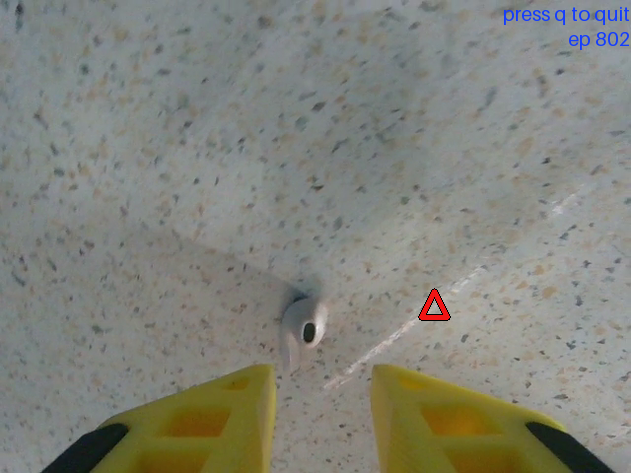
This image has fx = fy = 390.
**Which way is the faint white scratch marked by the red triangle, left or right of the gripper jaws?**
right

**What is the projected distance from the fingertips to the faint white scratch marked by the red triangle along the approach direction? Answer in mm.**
about 35 millimeters

